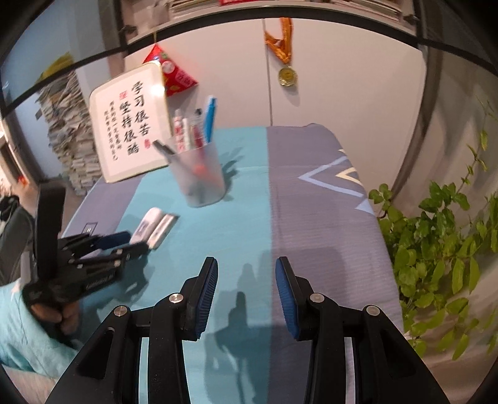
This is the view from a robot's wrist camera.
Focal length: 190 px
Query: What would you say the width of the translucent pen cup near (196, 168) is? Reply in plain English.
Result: A gripper closing on the translucent pen cup near (196, 168) needs an opening of about 6.3 centimeters.
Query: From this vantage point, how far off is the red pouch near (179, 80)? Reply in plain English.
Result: From where the picture was taken, the red pouch near (179, 80) is about 45.9 centimeters away.
